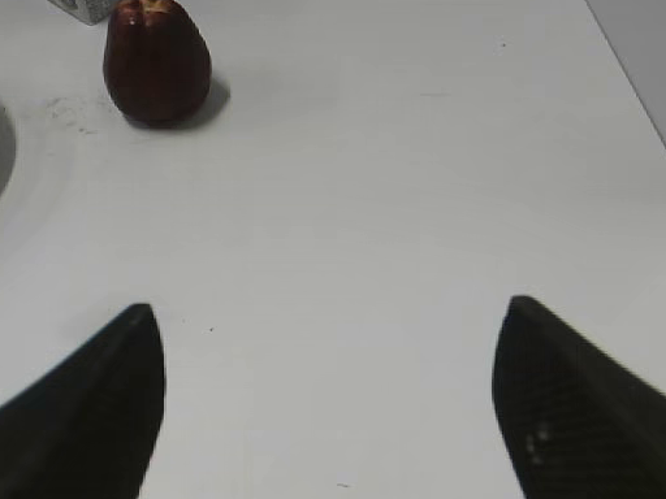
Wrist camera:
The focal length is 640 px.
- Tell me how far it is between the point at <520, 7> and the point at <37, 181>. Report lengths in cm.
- 40.6 centimetres
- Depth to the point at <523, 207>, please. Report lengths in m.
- 0.416 metres
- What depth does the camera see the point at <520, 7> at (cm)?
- 53.5 centimetres
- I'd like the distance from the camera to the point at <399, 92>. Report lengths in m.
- 0.477 metres
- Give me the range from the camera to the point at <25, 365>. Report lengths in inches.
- 14.0 inches
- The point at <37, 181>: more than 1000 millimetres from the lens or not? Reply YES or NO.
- NO
